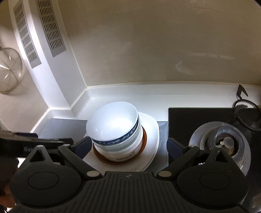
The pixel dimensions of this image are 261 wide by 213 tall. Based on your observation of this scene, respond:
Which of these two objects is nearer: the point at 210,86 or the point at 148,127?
the point at 148,127

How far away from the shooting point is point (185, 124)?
33.6 centimetres

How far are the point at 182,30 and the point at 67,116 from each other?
1.764 feet

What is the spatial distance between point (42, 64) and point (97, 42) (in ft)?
0.71

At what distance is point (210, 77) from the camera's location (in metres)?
0.38

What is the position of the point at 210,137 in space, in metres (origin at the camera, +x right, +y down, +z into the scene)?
(0.191, 0.069, 0.242)

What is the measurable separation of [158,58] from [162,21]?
13.2 cm

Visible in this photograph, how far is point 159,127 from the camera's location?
34.2 cm

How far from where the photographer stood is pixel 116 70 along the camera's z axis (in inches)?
18.01

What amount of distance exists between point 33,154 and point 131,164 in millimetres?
225

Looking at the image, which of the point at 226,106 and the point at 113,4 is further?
the point at 226,106

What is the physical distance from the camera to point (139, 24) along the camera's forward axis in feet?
1.06

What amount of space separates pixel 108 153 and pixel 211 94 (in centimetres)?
42.6

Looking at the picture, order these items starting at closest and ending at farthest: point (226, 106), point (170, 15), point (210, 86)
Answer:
point (170, 15), point (226, 106), point (210, 86)

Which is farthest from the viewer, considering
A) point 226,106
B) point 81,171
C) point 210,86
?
point 210,86

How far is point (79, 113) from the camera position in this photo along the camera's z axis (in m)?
0.49

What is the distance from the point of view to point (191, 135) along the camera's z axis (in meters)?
0.30

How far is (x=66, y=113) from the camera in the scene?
0.45m

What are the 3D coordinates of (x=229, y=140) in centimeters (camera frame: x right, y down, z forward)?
(23.7, 7.6, 21.5)

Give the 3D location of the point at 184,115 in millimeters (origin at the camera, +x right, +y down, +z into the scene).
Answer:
(173, 20, 364)

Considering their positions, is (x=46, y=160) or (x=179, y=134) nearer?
(x=46, y=160)

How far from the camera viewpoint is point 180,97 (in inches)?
17.18

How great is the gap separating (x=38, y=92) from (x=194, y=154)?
0.57 m
